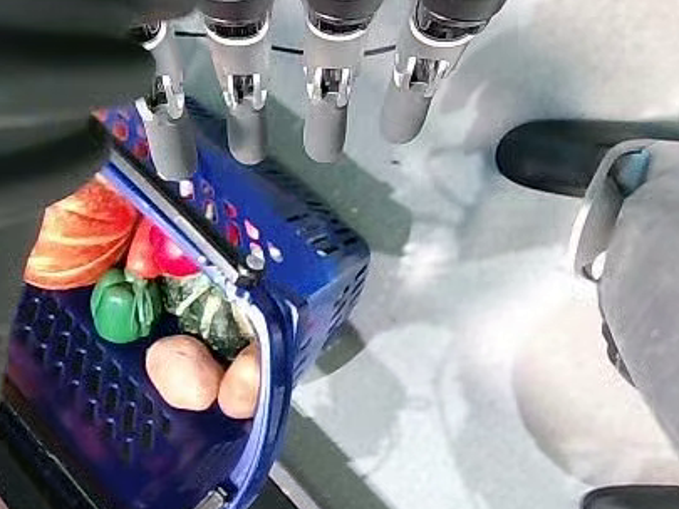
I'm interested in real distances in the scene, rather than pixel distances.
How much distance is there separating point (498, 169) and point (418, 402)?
0.319 metres

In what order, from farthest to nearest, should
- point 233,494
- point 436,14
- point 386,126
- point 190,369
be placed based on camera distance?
point 190,369, point 233,494, point 386,126, point 436,14

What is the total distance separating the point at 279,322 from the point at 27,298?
40.5cm

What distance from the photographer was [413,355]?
71.7 cm

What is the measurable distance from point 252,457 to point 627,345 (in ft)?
0.849

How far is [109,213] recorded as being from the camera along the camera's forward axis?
51.2 cm

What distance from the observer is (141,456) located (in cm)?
50.9

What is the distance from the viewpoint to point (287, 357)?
34.2 cm

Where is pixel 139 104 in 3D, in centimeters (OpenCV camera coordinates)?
(-5.4, -4.0, 14.1)

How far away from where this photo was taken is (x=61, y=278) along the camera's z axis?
0.533 meters

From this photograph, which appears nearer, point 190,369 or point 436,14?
point 436,14

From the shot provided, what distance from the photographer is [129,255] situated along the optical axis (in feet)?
1.831

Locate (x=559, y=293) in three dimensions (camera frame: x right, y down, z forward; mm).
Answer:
(243, 46, 637)

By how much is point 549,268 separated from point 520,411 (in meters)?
0.183

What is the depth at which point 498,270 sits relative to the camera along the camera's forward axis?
0.654 m

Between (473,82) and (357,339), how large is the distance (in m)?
0.349

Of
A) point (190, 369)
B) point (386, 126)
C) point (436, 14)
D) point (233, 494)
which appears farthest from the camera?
point (190, 369)

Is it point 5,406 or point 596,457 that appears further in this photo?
point 596,457

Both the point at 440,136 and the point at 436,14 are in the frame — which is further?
the point at 440,136

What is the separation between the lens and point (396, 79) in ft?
0.554

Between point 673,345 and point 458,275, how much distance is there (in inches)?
19.68

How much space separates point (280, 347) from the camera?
340mm

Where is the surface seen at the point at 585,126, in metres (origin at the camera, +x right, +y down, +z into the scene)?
(0.249, -0.130, 0.594)
